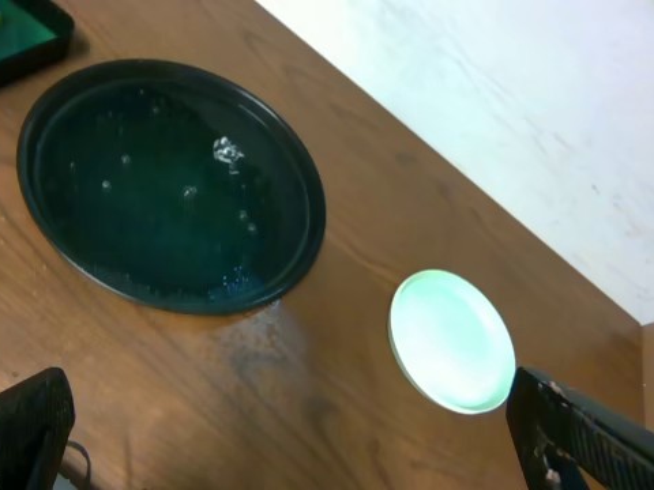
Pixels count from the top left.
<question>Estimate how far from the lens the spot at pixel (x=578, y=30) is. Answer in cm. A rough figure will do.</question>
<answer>64 cm</answer>
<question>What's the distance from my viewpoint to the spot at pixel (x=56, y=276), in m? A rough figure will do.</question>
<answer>0.40 m</answer>
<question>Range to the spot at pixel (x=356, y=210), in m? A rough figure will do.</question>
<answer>0.65 m</answer>
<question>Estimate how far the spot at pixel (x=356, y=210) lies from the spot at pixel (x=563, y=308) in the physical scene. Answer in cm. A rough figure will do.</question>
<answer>41 cm</answer>
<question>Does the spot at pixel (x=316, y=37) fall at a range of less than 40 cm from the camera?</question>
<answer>no</answer>
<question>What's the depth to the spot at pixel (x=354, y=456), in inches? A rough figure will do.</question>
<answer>18 in</answer>
